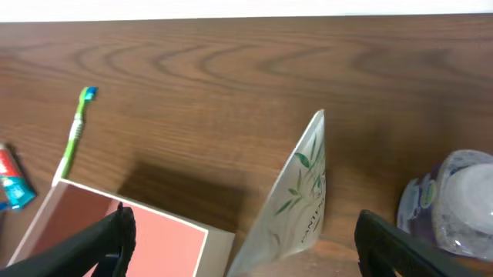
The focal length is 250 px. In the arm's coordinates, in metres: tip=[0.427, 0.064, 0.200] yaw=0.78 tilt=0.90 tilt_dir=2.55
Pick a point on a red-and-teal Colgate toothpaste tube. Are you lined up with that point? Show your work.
Red-and-teal Colgate toothpaste tube: pixel (19, 192)
Spot straight below the gripper: (245, 229)
Error right in the picture ≈ -0.403 m
Error up in the picture ≈ 0.075 m
Picture right, in the arm's axes = (cos(yaw), sin(yaw)) = (cos(0.78), sin(0.78)) = (0.711, 0.703)
Picture up, in the arm's axes = (-sin(yaw), cos(yaw)) = (-0.703, 0.711)
Move = error right · picture right + error up · picture up = -0.403 · (0.711, 0.703) + 0.075 · (-0.703, 0.711) = (-0.339, -0.230) m
Goal = tip + move = (0.427, 0.064) + (-0.339, -0.230) = (0.088, -0.166) m
Length of the move = √((-0.339)² + (-0.230)²) = 0.410 m
Lined up (within 0.02 m)? 0.410 ≥ 0.02, so no
